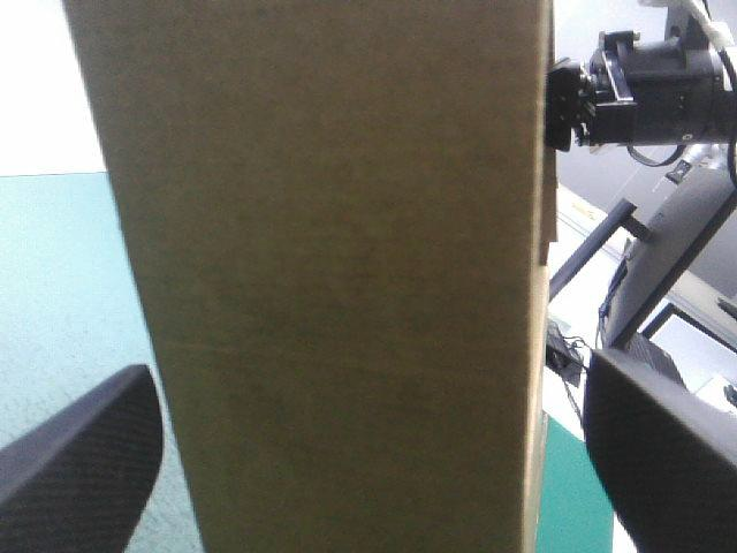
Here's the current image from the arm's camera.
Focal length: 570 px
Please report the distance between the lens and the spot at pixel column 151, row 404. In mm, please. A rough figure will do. 115
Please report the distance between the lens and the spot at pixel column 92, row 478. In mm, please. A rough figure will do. 93
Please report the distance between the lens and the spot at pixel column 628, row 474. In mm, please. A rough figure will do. 102
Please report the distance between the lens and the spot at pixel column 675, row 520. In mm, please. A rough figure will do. 88
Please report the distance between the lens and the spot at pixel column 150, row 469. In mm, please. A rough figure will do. 114
